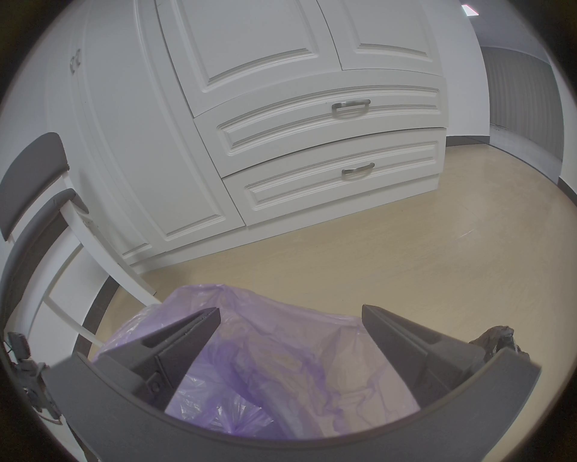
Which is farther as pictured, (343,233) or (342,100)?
(343,233)

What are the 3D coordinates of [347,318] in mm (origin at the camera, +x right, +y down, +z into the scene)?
(122, 179, 287)

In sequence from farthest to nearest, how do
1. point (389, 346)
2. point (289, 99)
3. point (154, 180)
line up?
point (154, 180) → point (289, 99) → point (389, 346)

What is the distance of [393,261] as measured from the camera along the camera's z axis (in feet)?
1.143

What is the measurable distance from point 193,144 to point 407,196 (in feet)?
2.452

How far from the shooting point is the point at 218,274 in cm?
50.2

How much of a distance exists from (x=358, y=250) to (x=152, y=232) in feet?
2.469

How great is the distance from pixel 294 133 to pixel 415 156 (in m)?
0.417

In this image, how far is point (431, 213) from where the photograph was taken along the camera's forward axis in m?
0.420

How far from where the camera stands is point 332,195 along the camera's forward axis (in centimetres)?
48.1

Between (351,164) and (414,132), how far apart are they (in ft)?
0.820

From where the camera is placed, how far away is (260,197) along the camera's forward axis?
468 mm

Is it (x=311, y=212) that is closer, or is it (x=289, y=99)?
(x=289, y=99)

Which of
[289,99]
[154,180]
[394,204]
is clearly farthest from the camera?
[394,204]

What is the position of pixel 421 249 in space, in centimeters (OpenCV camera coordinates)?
(35.9, 4.9, 34.0)

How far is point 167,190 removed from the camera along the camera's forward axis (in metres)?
0.416

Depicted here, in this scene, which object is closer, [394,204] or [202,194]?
[202,194]

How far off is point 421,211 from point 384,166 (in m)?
0.210

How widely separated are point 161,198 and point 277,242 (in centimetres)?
43.2

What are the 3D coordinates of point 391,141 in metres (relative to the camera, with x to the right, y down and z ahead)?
(0.312, -0.273, 0.379)

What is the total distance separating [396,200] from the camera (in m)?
0.517

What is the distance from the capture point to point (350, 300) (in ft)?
1.032

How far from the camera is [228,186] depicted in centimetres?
43.6
